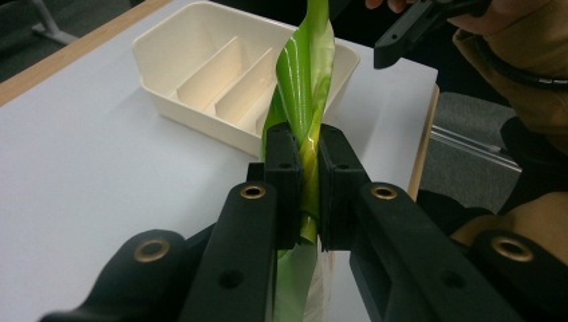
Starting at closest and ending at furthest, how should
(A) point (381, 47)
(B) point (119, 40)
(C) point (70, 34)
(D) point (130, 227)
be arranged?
(A) point (381, 47) → (D) point (130, 227) → (B) point (119, 40) → (C) point (70, 34)

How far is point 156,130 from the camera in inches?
14.18

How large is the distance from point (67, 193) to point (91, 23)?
176.8cm

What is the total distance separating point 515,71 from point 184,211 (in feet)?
1.153

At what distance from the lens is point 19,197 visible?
297 mm

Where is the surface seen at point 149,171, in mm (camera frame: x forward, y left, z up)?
(325, 149, -12)

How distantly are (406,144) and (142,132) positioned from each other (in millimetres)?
332

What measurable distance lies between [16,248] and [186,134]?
0.193 meters

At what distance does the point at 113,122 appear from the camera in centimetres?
36.5

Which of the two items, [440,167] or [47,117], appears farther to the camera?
[440,167]

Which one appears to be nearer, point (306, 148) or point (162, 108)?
point (306, 148)

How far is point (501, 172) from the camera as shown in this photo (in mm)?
1166

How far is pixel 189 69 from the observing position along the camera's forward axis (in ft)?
1.319

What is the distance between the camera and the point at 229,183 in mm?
321

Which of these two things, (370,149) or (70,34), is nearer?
(370,149)

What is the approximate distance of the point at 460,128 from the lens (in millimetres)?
1288

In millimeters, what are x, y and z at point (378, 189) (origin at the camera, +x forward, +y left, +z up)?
(78, -26, -8)

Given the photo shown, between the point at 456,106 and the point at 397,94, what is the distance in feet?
3.829

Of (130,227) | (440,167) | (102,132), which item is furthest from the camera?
(440,167)

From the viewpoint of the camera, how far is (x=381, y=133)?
37.9cm

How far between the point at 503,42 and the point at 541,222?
0.644 ft

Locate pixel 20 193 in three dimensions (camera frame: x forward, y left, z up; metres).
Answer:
(0.299, 0.272, -0.035)

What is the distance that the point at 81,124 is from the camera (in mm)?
361
